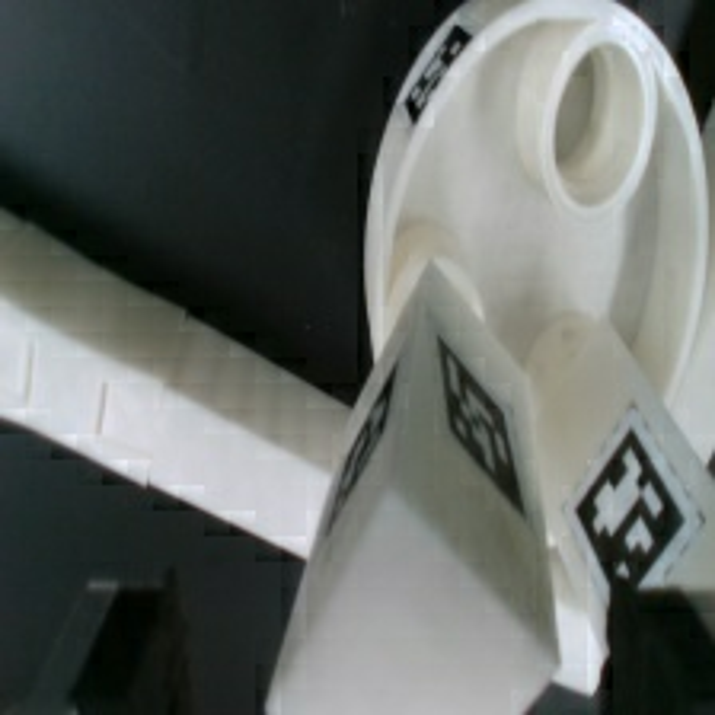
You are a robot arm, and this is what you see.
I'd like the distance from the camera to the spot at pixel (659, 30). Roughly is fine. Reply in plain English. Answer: Around 7 in.
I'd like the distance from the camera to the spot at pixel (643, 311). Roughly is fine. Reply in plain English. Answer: Around 7 in.
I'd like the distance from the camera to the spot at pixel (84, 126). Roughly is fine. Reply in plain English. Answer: Around 6 in.
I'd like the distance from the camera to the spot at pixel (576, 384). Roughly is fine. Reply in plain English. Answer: Around 6 in.
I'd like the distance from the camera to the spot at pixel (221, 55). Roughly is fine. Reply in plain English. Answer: Around 6 in.
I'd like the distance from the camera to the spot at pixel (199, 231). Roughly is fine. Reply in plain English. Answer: Around 7 in.
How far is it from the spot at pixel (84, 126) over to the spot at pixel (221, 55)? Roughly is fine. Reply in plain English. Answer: 2 in or so.
